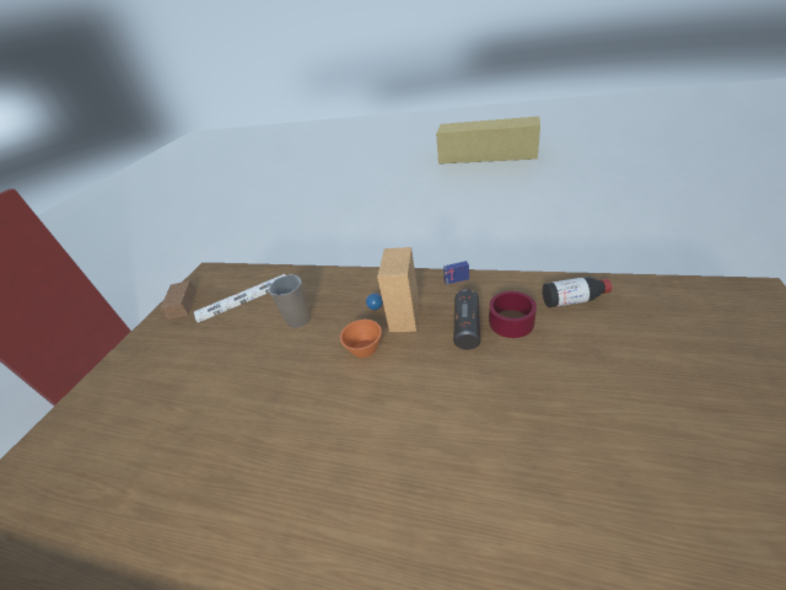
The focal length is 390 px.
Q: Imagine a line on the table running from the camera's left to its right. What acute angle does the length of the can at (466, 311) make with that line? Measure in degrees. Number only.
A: 82
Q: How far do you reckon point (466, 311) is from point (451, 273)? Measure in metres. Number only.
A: 0.163
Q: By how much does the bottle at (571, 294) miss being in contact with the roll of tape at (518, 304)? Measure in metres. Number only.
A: 0.040
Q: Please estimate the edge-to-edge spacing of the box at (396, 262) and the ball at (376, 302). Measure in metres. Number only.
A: 0.023
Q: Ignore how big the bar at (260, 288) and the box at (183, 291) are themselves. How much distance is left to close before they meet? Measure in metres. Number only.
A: 0.024
